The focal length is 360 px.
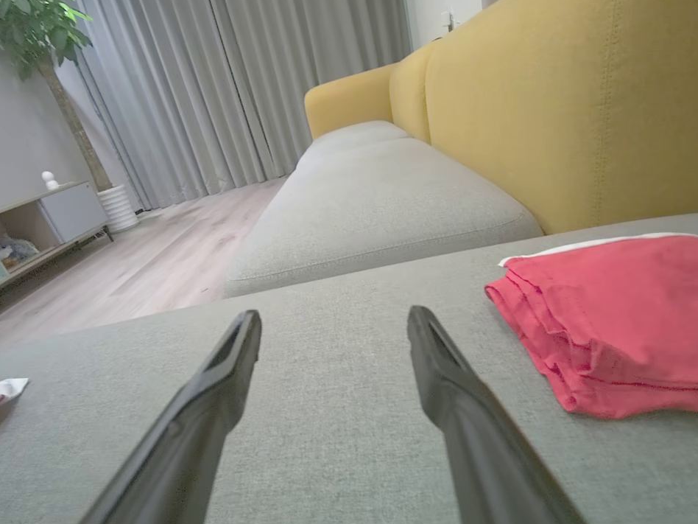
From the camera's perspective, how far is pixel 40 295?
1979 millimetres

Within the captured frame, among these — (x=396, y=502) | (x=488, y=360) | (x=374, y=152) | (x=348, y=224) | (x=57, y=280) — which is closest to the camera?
(x=396, y=502)

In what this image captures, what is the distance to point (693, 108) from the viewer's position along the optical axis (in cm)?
45.6

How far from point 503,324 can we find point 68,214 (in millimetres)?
3014

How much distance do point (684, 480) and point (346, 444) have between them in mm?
158

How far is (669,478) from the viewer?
0.155 meters

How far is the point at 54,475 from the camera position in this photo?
0.224 m

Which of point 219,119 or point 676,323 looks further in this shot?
point 219,119

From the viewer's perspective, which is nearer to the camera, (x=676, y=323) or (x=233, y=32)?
(x=676, y=323)

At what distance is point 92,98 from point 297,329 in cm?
420.6

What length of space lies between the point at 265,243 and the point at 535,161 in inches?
19.00

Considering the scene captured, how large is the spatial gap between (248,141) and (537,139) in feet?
11.147

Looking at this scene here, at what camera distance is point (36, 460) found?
9.47 inches

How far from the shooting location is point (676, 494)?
0.489 feet

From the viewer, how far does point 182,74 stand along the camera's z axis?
3.362 m

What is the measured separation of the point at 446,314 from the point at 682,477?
168 mm

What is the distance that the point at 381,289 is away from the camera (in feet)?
1.209

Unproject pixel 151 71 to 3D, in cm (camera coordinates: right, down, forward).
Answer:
(-180.7, -174.3, 333.9)

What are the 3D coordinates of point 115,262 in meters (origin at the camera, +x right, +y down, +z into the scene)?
(-1.468, 0.003, 2.214)

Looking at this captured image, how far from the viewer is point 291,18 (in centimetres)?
322.5

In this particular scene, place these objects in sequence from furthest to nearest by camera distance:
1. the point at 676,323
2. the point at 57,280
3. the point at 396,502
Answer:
the point at 57,280
the point at 676,323
the point at 396,502

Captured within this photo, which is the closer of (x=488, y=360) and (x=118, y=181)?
(x=488, y=360)

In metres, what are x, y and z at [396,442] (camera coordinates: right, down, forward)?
(0.027, 0.101, 0.197)
